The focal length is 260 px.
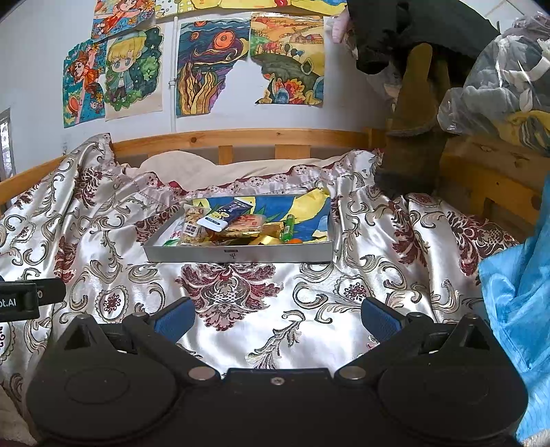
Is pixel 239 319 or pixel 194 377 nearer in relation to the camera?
pixel 194 377

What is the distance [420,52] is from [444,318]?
50.0 centimetres

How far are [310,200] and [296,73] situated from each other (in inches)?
20.02

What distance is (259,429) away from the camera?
0.039 m

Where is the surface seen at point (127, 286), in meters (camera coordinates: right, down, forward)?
(-0.245, 0.079, 0.361)

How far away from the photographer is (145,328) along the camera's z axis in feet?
0.249

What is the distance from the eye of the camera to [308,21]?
66.7 centimetres

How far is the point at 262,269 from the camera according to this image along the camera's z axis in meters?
0.406

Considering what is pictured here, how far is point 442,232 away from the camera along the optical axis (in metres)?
0.353

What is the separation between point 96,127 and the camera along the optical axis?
766 millimetres

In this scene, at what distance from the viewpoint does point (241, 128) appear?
83.9cm

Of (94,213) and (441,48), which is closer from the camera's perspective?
(441,48)

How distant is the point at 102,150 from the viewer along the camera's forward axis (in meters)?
0.651

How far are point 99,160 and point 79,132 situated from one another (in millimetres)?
355

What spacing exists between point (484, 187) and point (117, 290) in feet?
2.256

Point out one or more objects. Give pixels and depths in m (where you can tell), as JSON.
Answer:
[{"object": "dark blue packet", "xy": [225, 213], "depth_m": 0.469}, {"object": "shallow grey box", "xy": [237, 256], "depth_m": 0.422}, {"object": "blue cloth", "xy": [516, 309]}, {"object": "brown boot", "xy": [413, 113], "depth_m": 0.420}]

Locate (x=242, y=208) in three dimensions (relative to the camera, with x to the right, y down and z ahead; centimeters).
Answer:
(-7.3, -5.9, 52.1)

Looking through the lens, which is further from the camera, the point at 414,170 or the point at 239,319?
the point at 414,170
